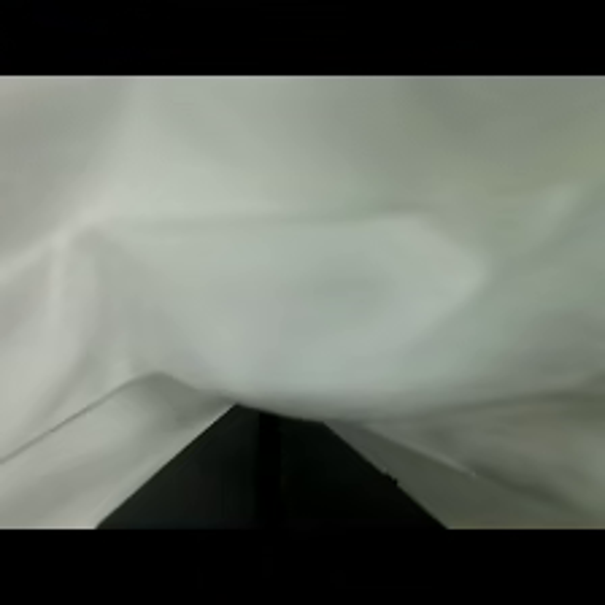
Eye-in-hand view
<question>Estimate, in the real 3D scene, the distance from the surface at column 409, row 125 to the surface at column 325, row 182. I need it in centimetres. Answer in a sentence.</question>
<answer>The estimated distance from the surface at column 325, row 182 to the surface at column 409, row 125 is 3.3 cm.</answer>
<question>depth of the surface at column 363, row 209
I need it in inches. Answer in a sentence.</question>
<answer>The distance between the lens and the surface at column 363, row 209 is 8.3 in.</answer>
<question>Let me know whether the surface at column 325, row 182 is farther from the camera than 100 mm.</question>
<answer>Yep.</answer>
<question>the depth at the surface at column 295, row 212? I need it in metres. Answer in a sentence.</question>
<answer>The estimated depth of the surface at column 295, row 212 from the camera is 0.209 m.</answer>
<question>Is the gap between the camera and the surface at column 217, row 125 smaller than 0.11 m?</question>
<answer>Nope.</answer>
